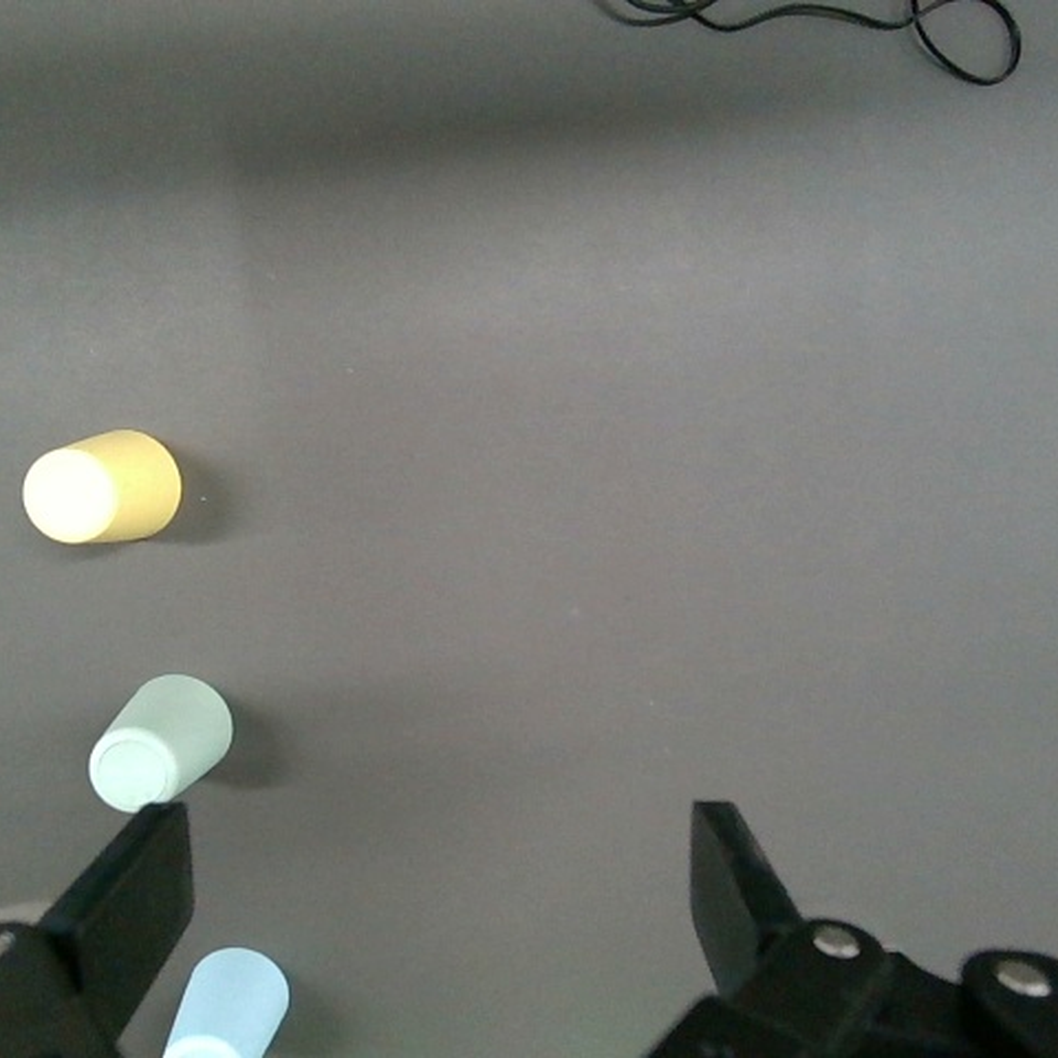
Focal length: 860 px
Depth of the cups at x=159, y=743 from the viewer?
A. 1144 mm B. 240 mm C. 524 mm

C. 524 mm

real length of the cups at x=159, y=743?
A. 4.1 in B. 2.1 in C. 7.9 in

A. 4.1 in

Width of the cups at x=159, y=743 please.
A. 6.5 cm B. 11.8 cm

A. 6.5 cm

